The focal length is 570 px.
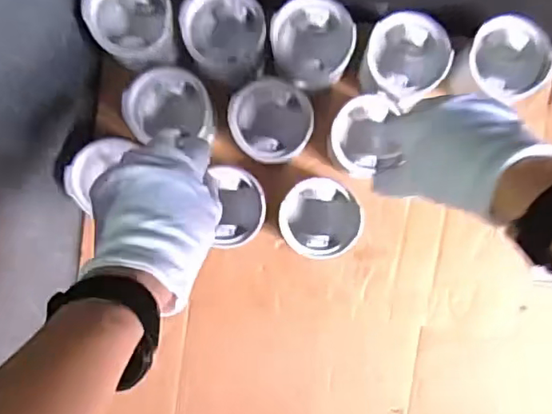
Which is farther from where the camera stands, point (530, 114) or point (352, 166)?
point (530, 114)

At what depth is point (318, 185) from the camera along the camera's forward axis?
599 millimetres

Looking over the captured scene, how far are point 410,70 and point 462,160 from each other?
294 millimetres

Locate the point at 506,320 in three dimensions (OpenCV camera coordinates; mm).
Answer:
(279, 138, 669)

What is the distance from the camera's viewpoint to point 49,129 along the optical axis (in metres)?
0.57

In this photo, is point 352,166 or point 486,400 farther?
point 486,400

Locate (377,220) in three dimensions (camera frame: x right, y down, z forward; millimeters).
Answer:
(122, 17, 670)

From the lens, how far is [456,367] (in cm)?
69.4

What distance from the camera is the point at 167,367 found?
66.7 centimetres

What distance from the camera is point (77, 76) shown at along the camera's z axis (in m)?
0.61

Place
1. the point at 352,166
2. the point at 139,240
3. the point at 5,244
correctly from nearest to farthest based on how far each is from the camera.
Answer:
the point at 139,240 < the point at 5,244 < the point at 352,166

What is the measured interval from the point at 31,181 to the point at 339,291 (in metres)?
0.36

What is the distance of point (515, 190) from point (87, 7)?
45.8 centimetres

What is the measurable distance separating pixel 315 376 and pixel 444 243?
226 mm

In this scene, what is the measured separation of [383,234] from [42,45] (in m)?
0.41

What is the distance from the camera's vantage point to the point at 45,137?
56.7 cm

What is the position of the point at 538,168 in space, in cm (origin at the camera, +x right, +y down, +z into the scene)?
(15.1, -2.2, 31.7)

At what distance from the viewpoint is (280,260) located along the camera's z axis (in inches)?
26.54

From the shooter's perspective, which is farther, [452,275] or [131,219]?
[452,275]

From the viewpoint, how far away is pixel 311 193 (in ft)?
1.98

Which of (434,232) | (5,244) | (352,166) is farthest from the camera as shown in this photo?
(434,232)

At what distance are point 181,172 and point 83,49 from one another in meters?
0.28

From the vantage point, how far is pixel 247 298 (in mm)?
677
